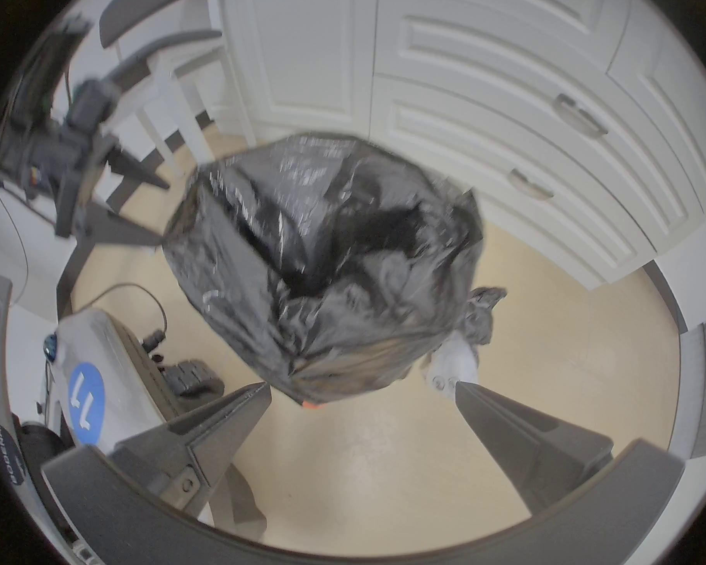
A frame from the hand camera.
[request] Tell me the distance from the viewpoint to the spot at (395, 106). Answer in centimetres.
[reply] 35.0 cm
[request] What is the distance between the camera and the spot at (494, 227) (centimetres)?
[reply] 46.6 cm
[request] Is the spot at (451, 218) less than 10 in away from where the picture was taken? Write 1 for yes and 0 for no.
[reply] 1
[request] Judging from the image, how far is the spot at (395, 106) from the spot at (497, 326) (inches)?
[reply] 20.7 in
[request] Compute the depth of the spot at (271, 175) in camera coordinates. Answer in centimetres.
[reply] 15.9 cm
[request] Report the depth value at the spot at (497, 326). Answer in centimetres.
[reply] 36.4 cm
